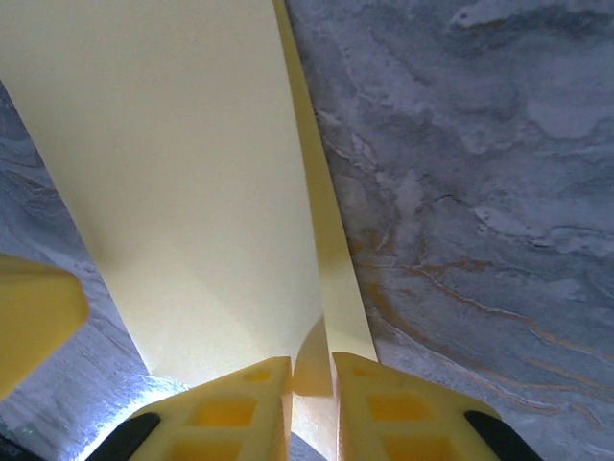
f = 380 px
what is distance between the surface at (114, 230) and the surface at (134, 20)
Roughly is fine. Answer: 3 inches
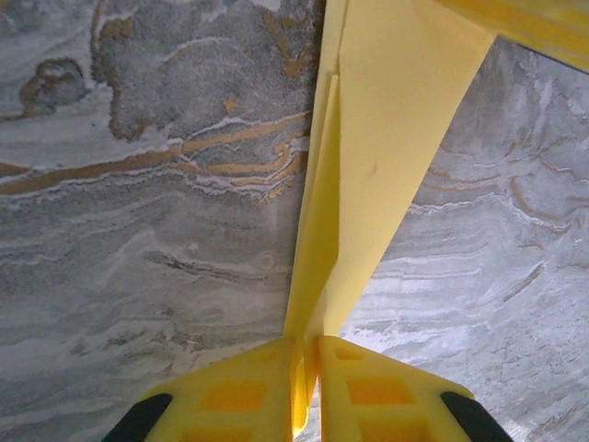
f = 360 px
what is distance between the surface at (340, 270) and the surface at (549, 375)
Roughly is fine. Answer: 7 inches
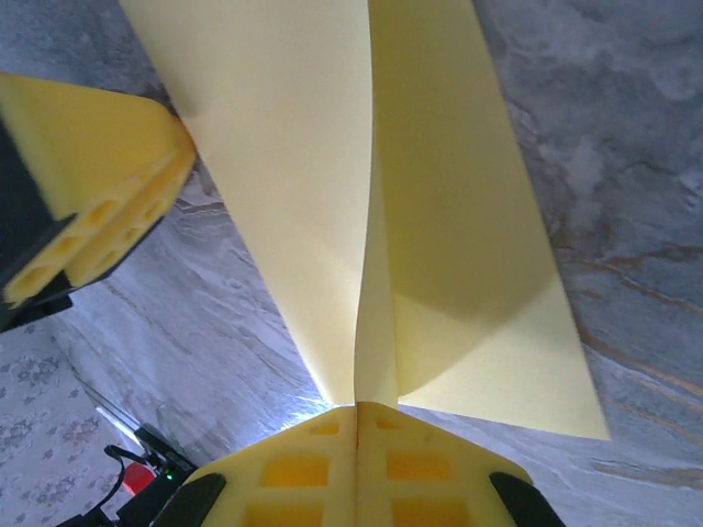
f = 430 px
what is distance between the surface at (56, 57) and the surface at (432, 358)
Roughly is fine. Answer: 7 inches
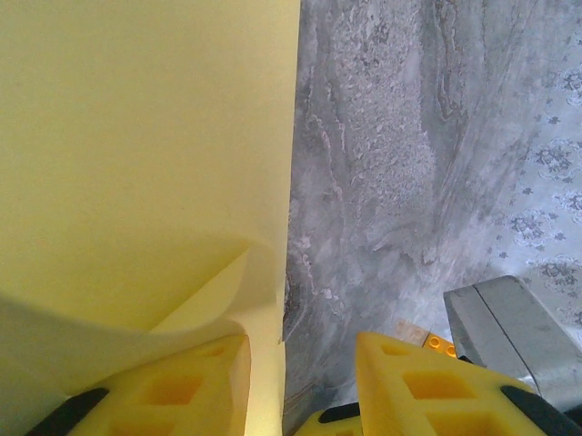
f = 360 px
what is distance between the surface at (327, 289) and the surface at (357, 414)
Roughly is fine. Answer: 2 inches
